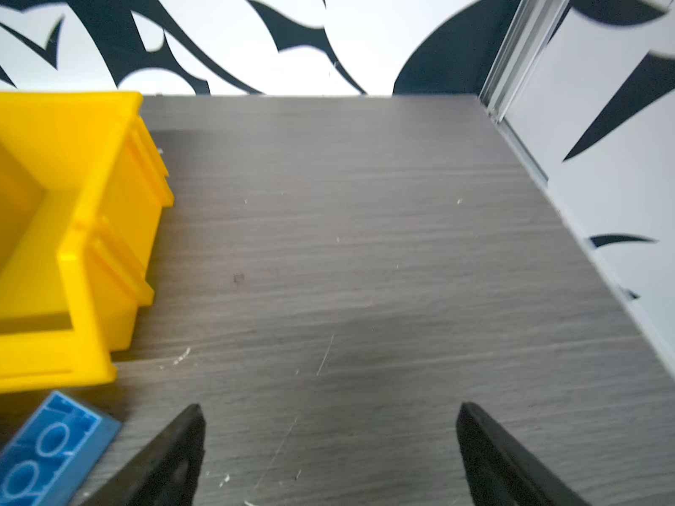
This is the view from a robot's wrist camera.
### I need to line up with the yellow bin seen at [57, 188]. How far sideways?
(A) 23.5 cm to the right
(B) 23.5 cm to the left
B

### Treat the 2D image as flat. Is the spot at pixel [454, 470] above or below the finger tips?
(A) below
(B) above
A

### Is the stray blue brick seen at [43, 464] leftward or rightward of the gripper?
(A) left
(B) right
A

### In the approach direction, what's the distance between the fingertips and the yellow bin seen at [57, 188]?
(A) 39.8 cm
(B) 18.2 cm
B

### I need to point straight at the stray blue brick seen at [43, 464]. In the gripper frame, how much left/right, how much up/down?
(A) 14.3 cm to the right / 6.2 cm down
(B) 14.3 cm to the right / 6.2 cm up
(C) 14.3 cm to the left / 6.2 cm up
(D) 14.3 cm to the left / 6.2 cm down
D

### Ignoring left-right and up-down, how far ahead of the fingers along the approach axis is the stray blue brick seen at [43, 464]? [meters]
0.021 m

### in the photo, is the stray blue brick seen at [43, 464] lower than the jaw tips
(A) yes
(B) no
A

